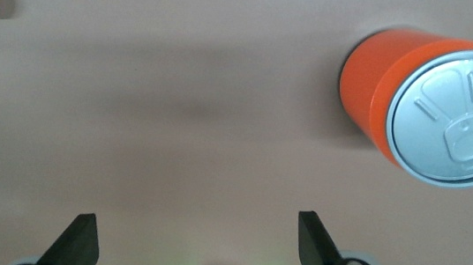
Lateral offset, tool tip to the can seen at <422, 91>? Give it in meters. From here, 0.240 m to the right.
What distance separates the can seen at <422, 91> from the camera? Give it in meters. 0.382 m.
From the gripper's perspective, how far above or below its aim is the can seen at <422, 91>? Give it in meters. 0.036 m up relative to the gripper axis.
